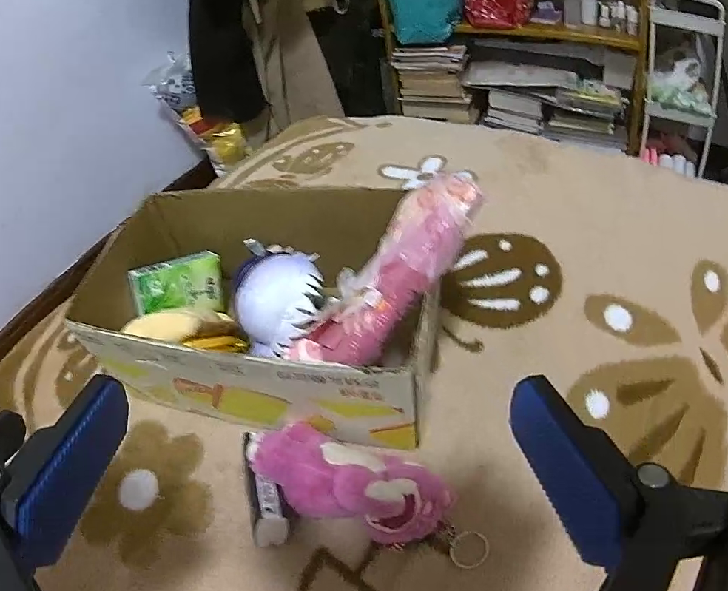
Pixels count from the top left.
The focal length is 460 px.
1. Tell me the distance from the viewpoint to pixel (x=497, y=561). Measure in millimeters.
Approximately 240mm
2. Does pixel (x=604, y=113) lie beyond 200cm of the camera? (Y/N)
N
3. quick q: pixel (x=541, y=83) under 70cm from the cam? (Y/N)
N
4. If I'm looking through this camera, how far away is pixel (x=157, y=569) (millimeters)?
Approximately 248mm
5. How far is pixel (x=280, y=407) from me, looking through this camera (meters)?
Approximately 0.284m
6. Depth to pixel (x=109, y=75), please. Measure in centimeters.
Approximately 100.9cm
